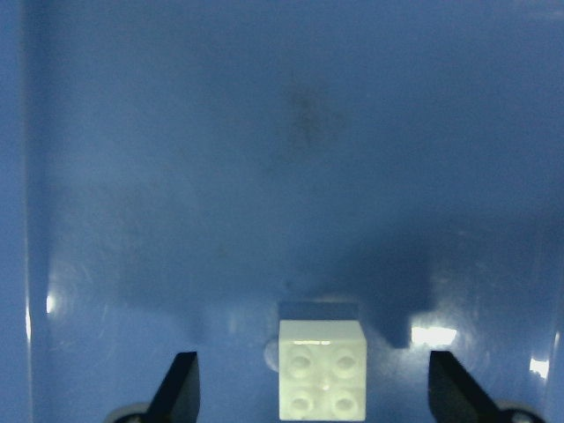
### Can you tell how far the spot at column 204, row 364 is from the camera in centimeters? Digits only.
18

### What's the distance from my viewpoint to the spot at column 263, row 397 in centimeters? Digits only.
18

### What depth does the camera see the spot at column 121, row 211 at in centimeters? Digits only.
17

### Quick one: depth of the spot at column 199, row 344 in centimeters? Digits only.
17

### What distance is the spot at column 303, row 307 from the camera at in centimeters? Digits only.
17

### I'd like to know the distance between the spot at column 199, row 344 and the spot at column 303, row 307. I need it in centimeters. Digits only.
5

